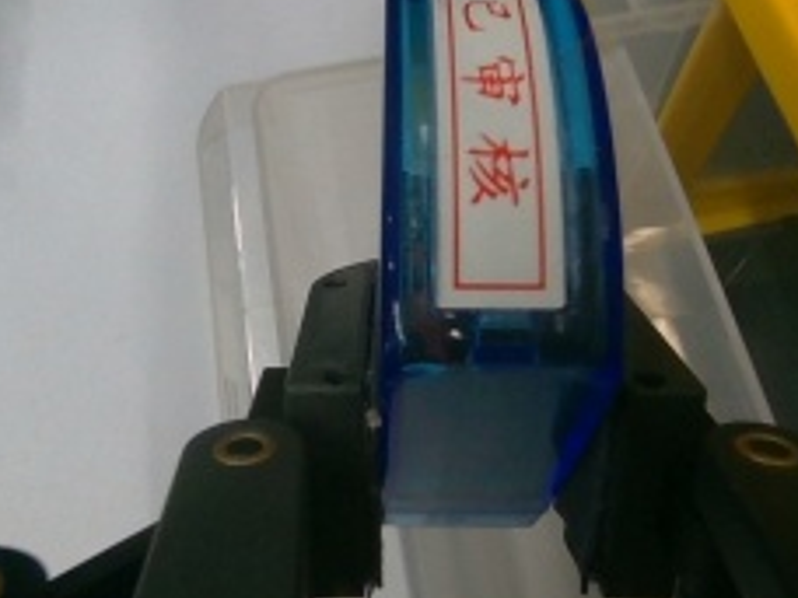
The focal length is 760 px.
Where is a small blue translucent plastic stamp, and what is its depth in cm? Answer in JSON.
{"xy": [502, 239], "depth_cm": 7.1}
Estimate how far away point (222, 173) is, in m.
0.134
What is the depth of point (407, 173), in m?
0.073
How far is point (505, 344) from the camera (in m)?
0.070
